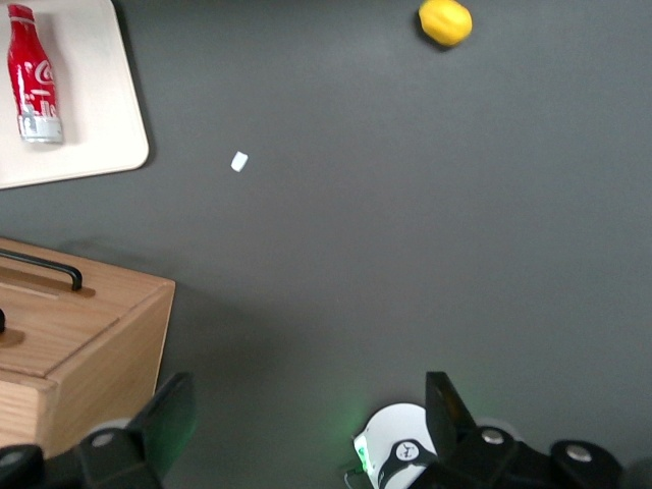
How far is the surface at [347, 272] from where the picture was taken? A rough figure will do. Answer: 697 millimeters
I'd like the distance from the camera to the surface at [20, 62]. A rough figure will do. Answer: 565 millimeters
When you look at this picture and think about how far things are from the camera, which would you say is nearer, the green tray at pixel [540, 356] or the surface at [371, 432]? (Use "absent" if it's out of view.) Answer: absent
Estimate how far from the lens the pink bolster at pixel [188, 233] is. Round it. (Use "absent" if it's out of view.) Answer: absent
